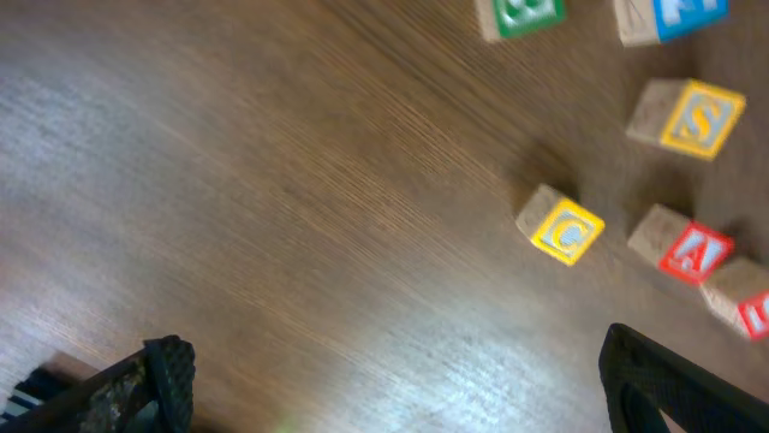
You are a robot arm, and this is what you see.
Operator: Sweeping a ruler's edge top-to-bottom across the picture, which object does it meet first, the cube located at <511, 18> or the small block located at <735, 290>?
(A) the small block
(B) the cube
Robot: B
Operator: Which side of the small block located at <735, 290>, left or right, should a spoon go if it must sit between the small block located at <735, 290> and the cube located at <511, 18> in the picture?
(A) right
(B) left
Robot: B
Operator: Which piece, left or right, would the small block located at <735, 290> land in if the picture were sliced top to bottom at a point between the small block located at <735, 290> and the cube located at <511, 18>?
(A) right
(B) left
Robot: A
